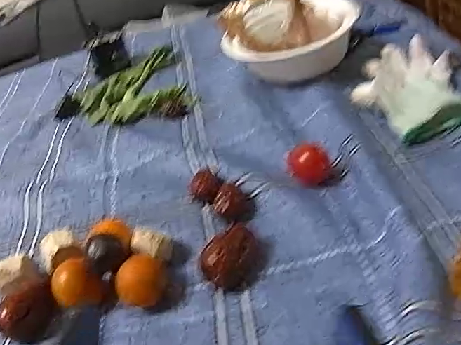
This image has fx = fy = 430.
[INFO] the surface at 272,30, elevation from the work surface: 5 centimeters
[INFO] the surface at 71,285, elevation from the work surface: 2 centimeters
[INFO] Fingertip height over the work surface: 8 centimeters
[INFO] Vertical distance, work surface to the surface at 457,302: 0 centimeters
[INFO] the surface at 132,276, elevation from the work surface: 2 centimeters
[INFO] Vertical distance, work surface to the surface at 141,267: 2 centimeters
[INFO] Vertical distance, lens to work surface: 19 centimeters
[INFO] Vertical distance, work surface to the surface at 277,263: 0 centimeters
